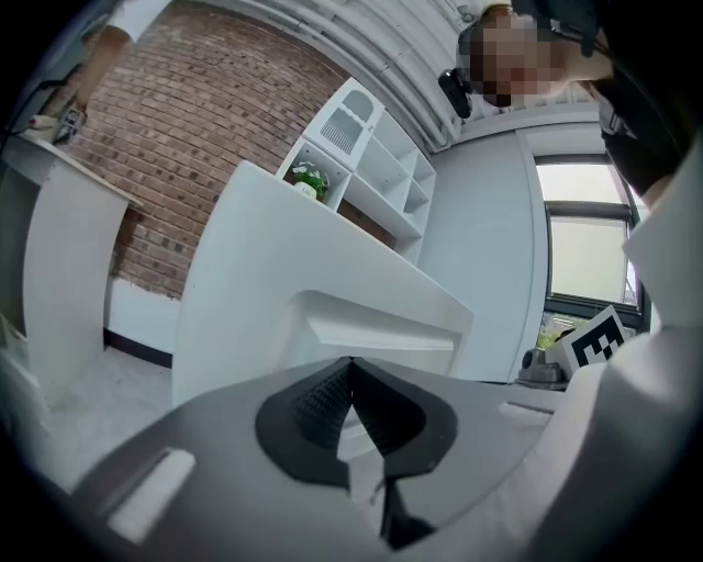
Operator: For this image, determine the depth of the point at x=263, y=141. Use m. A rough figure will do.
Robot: Its depth is about 0.73m.
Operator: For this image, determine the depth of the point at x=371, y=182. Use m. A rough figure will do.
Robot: Its depth is about 1.13m.
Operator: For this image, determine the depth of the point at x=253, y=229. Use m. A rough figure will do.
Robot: Its depth is about 0.08m.
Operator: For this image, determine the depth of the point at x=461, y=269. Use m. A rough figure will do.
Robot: Its depth is about 1.18m.
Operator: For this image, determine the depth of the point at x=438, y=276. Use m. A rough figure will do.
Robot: Its depth is about 1.32m.
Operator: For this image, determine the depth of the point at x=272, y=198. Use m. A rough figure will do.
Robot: Its depth is about 0.08m.
